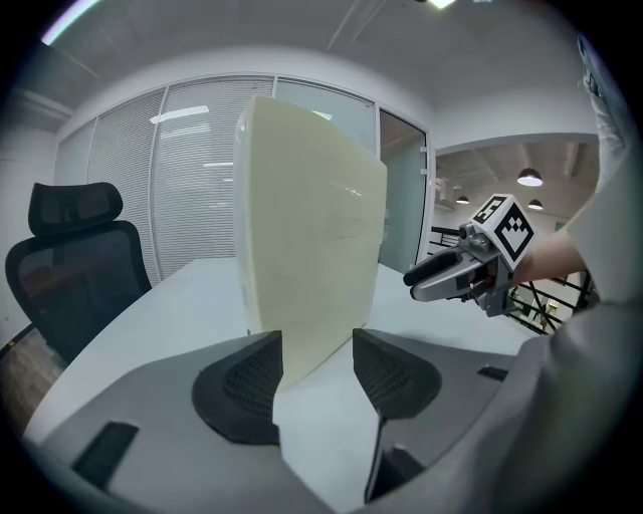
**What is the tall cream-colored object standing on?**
A white table

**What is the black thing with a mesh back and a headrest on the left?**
An office chair

**Out of the spot at 292,236 and the spot at 403,218, which one is the farther away? Format: JSON**
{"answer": "spot at 403,218"}

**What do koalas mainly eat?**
Eucalyptus leaves

**Is the case at 310,230 in front of the spot at 338,124, as seen from the camera? Format: JSON**
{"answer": true}

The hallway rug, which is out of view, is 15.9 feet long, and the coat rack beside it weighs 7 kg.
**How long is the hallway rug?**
15.9 feet

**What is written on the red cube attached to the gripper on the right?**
The cube isn't red; it is white with black square marker patterns on it.

